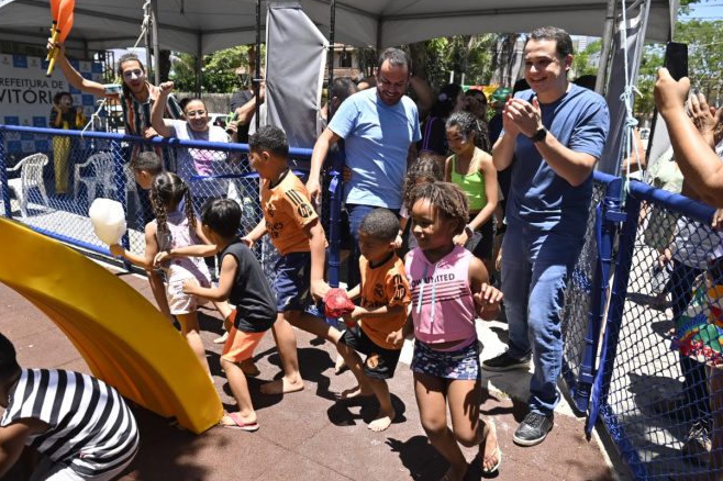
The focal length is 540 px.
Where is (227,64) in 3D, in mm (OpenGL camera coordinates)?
(-9830, 12978, -40169)

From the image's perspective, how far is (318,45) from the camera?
162 inches

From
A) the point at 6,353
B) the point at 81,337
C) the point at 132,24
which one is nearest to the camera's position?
the point at 6,353

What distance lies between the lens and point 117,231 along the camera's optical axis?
3.30m

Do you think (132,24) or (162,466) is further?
(132,24)

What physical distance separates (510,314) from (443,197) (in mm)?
1410

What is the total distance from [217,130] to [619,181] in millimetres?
3759

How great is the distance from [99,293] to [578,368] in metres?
2.68

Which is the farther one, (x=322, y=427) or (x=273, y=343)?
(x=273, y=343)

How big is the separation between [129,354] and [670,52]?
112 inches

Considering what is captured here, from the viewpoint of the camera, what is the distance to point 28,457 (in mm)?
2498

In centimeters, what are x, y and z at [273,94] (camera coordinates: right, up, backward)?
(-70, 115, -431)

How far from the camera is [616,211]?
2.68 meters

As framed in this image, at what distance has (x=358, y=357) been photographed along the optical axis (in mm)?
3090

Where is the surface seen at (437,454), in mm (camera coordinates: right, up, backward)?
(396, -1108, -2811)

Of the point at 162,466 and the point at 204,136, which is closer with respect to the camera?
the point at 162,466

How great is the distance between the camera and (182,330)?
11.1 ft

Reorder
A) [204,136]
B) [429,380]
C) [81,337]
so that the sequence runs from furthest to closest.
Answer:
[204,136]
[81,337]
[429,380]

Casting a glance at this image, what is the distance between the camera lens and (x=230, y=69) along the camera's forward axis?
4007 centimetres

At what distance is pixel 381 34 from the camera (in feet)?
28.6

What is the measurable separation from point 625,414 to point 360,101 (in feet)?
8.33

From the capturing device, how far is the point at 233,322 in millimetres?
3178

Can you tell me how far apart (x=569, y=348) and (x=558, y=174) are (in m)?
1.50
